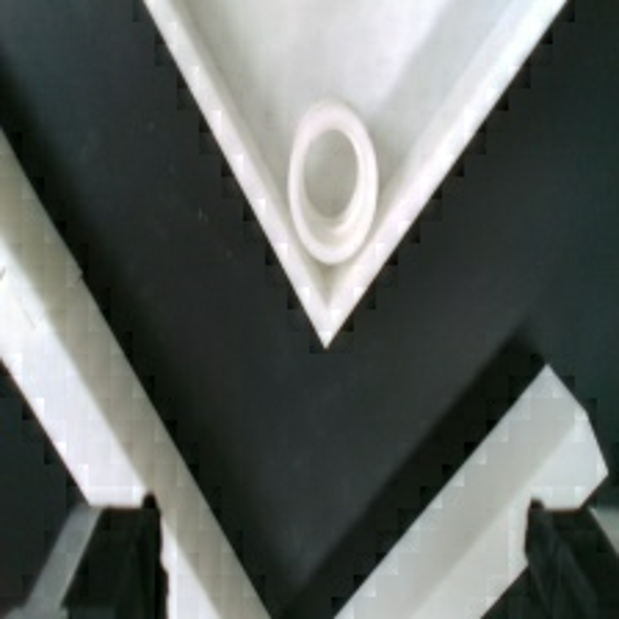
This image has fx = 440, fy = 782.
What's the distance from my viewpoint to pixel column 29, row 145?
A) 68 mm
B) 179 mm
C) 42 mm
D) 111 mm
B
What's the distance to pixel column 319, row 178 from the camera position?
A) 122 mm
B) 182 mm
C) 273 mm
B
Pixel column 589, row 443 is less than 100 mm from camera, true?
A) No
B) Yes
A
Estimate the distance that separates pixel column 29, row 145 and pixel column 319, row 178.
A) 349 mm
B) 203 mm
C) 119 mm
C
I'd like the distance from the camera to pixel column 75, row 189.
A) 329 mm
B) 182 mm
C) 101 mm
B
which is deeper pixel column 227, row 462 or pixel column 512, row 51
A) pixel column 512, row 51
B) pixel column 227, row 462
B
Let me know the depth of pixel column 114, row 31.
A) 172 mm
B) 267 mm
A
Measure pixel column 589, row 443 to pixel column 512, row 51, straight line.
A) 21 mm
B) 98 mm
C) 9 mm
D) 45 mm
B
